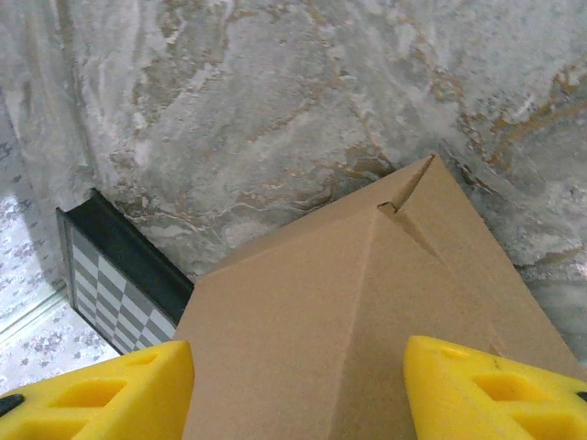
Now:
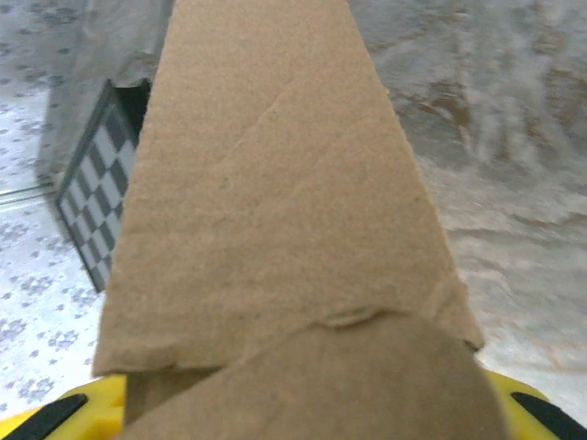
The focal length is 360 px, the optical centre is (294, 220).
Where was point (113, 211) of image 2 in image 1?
[119, 313]
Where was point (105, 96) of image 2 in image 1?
[63, 222]
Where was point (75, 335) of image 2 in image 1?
hidden
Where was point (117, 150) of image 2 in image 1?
[96, 264]
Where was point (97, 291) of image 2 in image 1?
hidden
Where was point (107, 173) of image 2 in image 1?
[99, 283]
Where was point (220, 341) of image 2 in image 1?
moved
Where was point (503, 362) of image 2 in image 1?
hidden
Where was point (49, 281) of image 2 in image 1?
hidden
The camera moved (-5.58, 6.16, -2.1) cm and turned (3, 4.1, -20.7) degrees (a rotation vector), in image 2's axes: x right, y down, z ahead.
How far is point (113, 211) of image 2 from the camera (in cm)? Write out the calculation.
Match in image 1: (119, 313)
Lens distortion: small
With the camera's turn undone = (119, 313) rotated by (-3, -4.1, 20.7) degrees = (58, 261)
Disparity in x = 58 - 113 = -55 px
Pixels from centre = 58 - 294 = -236 px
Depth = (focal length × move right - pixels from centre × move ahead) / disparity = (360 × (-5.58) - (-236) × (-2.1)) / (-55) = (-2008.8 - 495.6) / (-55) = -2504.4 / (-55) = 45.5 cm
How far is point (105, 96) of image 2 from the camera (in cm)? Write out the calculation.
Match in image 1: (63, 222)
Lens distortion: small
With the camera's turn undone = (63, 222) rotated by (-3, -4.1, 20.7) degrees = (38, 151)
Disparity in x = 38 - 105 = -67 px
Pixels from centre = 38 - 294 = -256 px
Depth = (focal length × move right - pixels from centre × move ahead) / disparity = (360 × (-5.58) - (-256) × (-2.1)) / (-67) = (-2008.8 - 537.6) / (-67) = -2546.4 / (-67) = 38.0 cm
